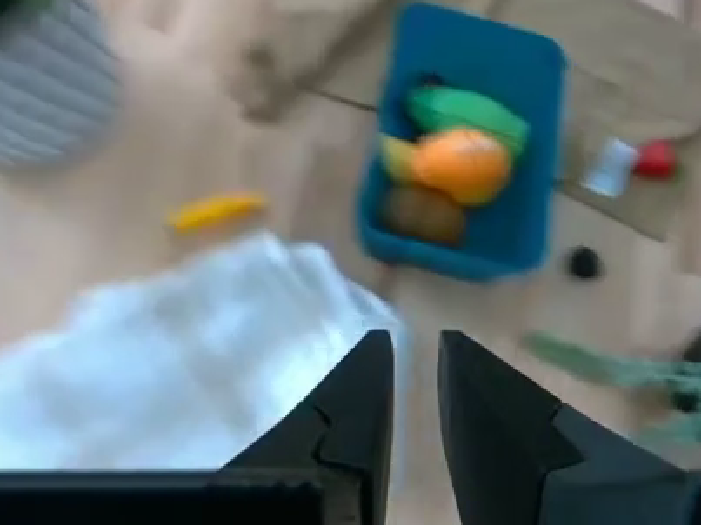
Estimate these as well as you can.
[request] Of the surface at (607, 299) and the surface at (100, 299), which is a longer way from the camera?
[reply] the surface at (607, 299)
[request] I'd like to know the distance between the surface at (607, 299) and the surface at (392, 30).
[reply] 28.1 cm
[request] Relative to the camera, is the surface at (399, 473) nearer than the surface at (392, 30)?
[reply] yes
